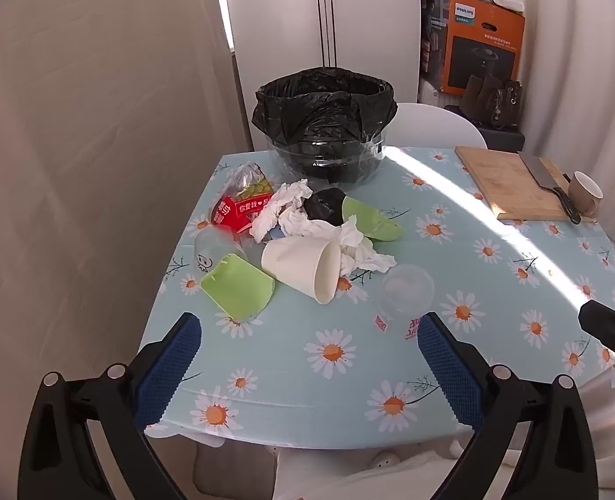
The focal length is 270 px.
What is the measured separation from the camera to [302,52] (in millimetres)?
1123

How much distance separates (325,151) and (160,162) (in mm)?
532

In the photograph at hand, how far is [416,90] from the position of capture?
1233 millimetres

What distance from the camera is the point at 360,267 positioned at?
36.6 centimetres

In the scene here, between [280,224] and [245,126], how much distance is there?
52.34 inches

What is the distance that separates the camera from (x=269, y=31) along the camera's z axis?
3.377 ft

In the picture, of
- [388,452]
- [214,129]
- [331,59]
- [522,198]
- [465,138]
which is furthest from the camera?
[331,59]

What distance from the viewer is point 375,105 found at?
1.208ft

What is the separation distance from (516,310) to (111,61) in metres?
0.937

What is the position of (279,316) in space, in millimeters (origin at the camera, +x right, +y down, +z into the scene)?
(-36, 87, 343)

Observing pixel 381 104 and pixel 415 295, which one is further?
pixel 381 104

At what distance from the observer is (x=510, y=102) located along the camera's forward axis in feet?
2.618

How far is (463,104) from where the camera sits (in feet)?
3.135

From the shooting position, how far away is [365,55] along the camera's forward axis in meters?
1.116

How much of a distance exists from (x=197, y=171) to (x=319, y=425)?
908 mm

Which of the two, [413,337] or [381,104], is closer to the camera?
[413,337]

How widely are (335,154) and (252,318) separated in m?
0.279

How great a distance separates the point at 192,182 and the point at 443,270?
2.732 feet

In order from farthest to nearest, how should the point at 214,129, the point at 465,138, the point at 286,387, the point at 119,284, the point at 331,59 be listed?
the point at 331,59
the point at 214,129
the point at 465,138
the point at 119,284
the point at 286,387

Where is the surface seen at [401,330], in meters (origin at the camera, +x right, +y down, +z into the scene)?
(0.118, 0.101, 0.314)

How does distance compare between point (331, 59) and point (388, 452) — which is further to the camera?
point (331, 59)

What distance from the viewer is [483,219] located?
421mm

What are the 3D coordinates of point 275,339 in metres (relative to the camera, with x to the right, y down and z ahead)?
(-0.040, 0.112, 0.323)
